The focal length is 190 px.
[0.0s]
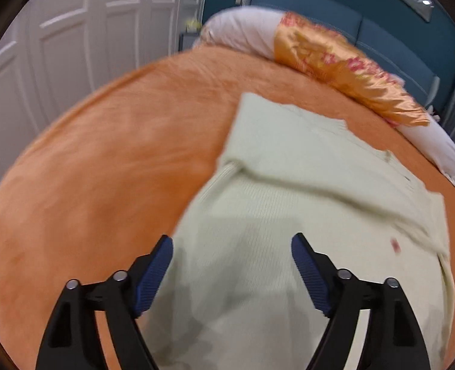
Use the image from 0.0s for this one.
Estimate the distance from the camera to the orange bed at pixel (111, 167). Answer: 17.4 cm.
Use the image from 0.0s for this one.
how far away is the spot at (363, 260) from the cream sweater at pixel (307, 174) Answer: 11.6 cm.
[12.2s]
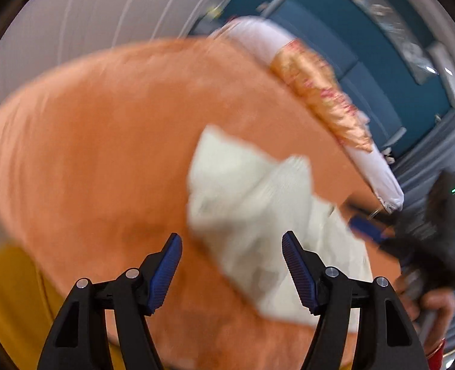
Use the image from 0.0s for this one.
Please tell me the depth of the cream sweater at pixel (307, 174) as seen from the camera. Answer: 19.8 cm.
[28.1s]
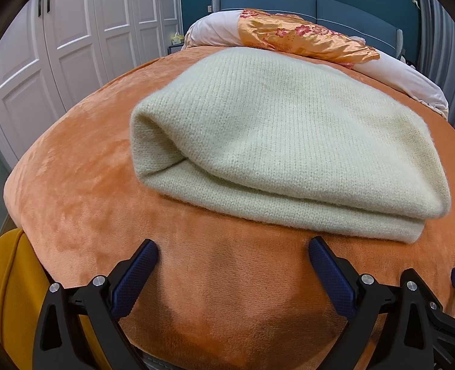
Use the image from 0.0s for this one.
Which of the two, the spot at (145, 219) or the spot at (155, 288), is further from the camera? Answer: The spot at (145, 219).
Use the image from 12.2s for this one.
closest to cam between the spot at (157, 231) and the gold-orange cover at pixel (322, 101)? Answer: The spot at (157, 231).
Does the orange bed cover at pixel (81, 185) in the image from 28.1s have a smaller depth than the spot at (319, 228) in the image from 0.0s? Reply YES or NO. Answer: YES.
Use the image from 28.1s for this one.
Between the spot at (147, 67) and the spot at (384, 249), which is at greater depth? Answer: The spot at (147, 67).
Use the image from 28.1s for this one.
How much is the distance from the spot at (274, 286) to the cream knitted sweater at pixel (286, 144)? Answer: 7.4 cm.
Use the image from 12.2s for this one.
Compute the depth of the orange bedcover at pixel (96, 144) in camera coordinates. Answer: 18.8 cm.
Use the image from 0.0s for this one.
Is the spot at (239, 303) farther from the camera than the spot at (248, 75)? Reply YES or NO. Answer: NO.
